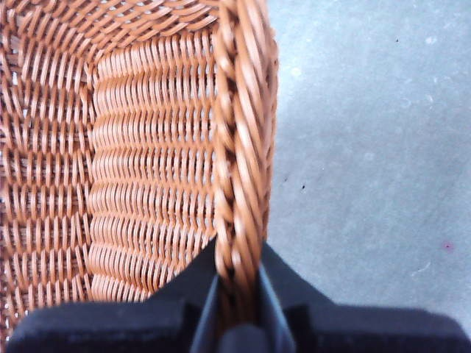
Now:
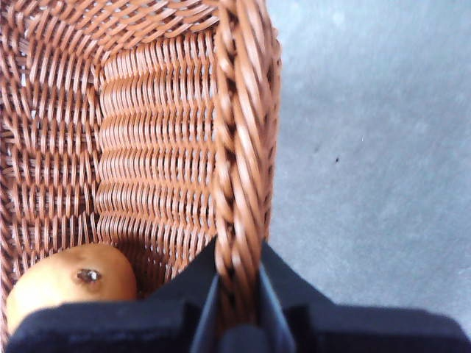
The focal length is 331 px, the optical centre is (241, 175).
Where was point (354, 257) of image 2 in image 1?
[323, 269]
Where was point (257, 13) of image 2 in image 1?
moved
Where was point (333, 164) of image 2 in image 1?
[301, 190]
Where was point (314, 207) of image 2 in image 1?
[287, 229]
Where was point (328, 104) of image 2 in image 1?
[293, 141]
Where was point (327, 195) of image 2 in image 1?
[297, 218]
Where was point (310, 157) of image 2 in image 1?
[280, 185]
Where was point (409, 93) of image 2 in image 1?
[357, 129]
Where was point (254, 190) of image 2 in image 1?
moved
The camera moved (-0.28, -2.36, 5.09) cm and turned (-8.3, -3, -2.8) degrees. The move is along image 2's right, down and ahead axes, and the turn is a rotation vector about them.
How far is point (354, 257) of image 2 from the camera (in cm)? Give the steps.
Match in image 1: (323, 269)
Lens distortion: small
Corrected for the turn = (323, 269) rotated by (8.3, 3, 2.8) degrees = (335, 224)
Disparity in y = 224 - 257 = -33 px
Pixels from centre = 224 - 175 = 49 px
Depth = (focal length * move down - pixels from centre * move ahead) / disparity = (331 * (-2.36) - 49 * 5.09) / (-33) = (-781.16 - 249.41) / (-33) = -1030.57 / (-33) = 31.2 cm
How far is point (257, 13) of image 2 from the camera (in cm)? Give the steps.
Match in image 1: it moved, so can't triangulate
Estimated depth: about 8.8 cm
